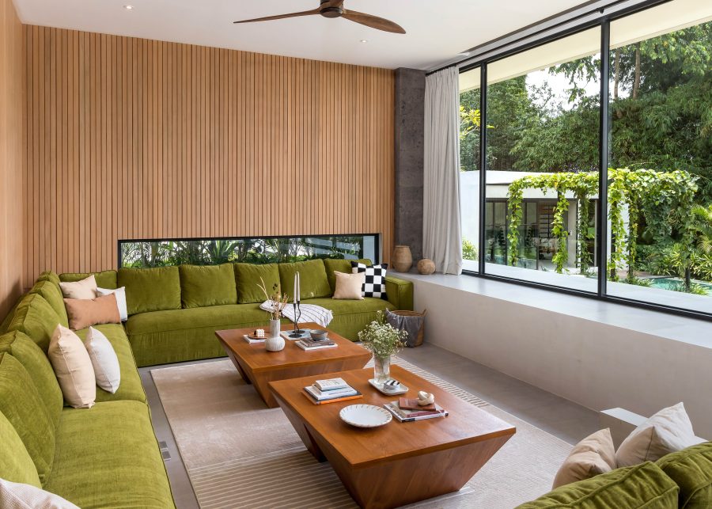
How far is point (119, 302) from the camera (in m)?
5.039
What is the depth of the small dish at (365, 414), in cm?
275.4
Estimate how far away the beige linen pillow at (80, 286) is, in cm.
485.9
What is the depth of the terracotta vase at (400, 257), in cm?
665.6
